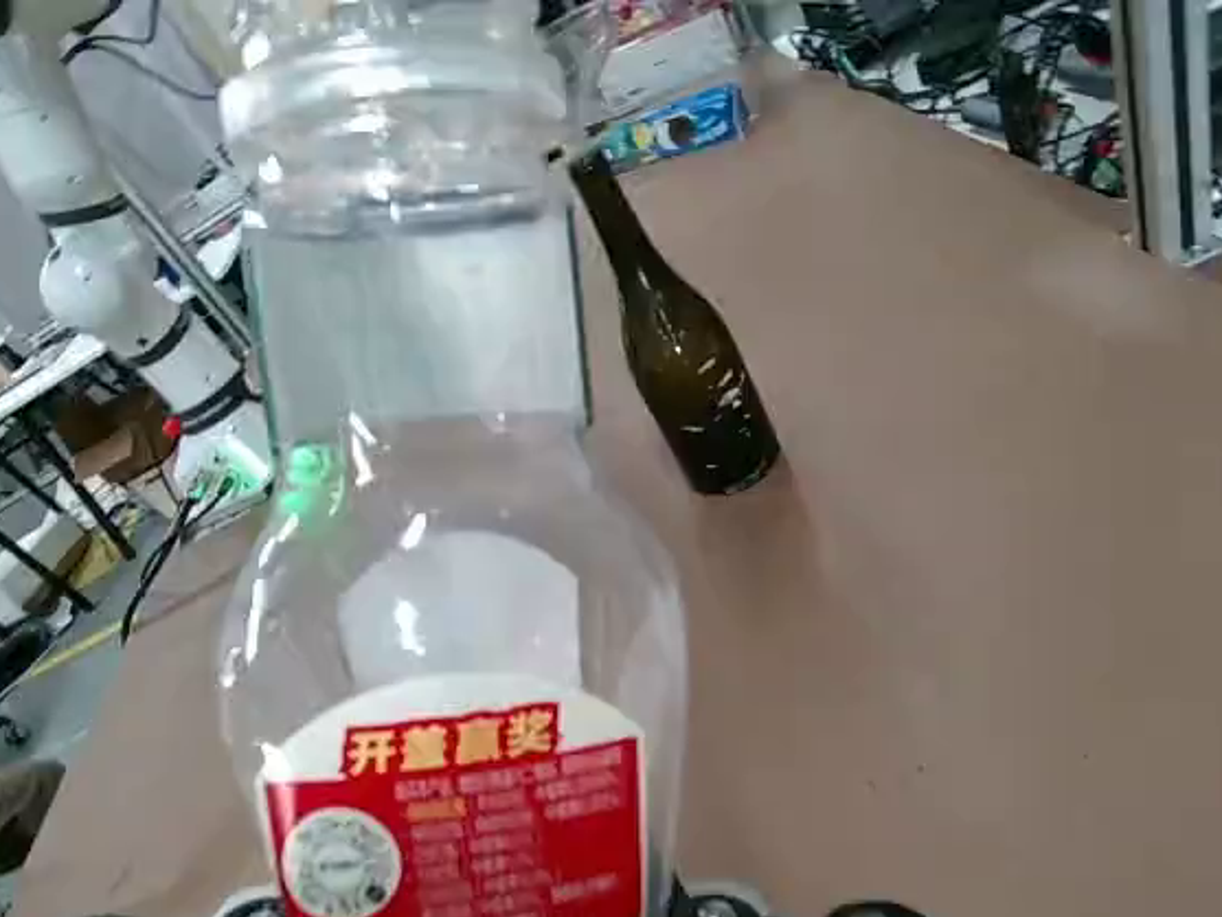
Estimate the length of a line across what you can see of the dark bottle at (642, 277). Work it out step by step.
Actual size ≈ 29.4 cm
Edges: (583, 159), (747, 487)
Size in pixels = √((747 − 583)² + (487 − 159)²) = 367 px
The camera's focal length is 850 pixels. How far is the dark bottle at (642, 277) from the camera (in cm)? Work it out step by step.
Depth = focal length × actual size ÷ size in pixels = 850 × 29.4 ÷ 367 = 68.1 cm
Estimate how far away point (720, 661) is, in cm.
60.2
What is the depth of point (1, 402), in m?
3.079
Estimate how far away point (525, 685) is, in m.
0.093
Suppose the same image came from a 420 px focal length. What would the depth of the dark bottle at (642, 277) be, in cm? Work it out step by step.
Depth = focal length × actual size ÷ size in pixels = 420 × 29.4 ÷ 367 = 33.6 cm
